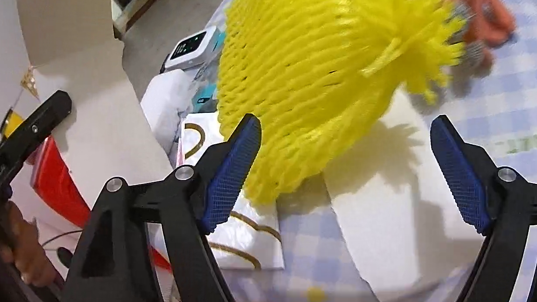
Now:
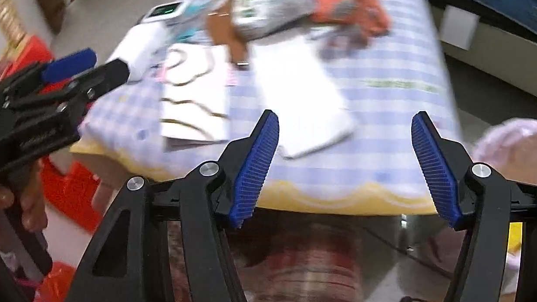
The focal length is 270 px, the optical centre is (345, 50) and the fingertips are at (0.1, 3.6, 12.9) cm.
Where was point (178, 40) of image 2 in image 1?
[196, 104]
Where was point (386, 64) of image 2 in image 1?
[525, 100]
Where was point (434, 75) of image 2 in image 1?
out of view
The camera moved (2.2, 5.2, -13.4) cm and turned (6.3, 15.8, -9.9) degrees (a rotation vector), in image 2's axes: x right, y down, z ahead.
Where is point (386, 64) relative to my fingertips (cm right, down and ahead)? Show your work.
Same point in image 1: (525, 100)
Lens distortion: too large to triangulate
Estimated depth ≈ 30.5 cm
Right of the camera = (x - centre x) × depth / focal length = (386 - 345) × 30.5 / 270 = 4.6 cm
Down from the camera = (y - centre y) × depth / focal length = (64 - 50) × 30.5 / 270 = 1.6 cm
From the fingertips = (right, down, depth) - fingertips = (4.6, 1.6, 30.5) - (0.1, 3.6, 12.9) = (4.5, -2.0, 17.6) cm
Would closing now pinch that exact spot? no
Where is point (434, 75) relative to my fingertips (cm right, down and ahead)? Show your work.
Same point in image 1: out of view, so can't triangulate
Estimated depth ≈ 30.3 cm
Right of the camera ≈ 10.4 cm
Down from the camera ≈ 3.0 cm
From the fingertips = (right, down, depth) - fingertips = (10.4, 3.0, 30.3) - (0.1, 3.6, 12.9) = (10.3, -0.6, 17.4) cm
Would closing now pinch that exact spot? no
